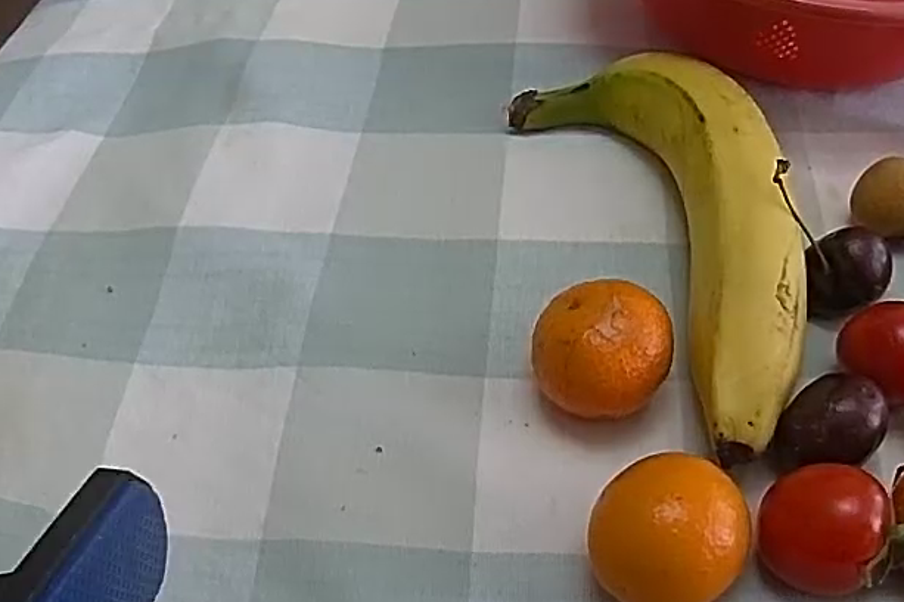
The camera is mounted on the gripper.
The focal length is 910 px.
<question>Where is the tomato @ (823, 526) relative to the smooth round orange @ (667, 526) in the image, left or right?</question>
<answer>Right</answer>
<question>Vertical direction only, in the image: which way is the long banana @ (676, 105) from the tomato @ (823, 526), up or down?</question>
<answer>Up</answer>
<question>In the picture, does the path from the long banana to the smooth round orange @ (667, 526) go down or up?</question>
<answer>Down</answer>
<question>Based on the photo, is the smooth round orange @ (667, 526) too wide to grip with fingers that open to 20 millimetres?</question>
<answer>Yes</answer>
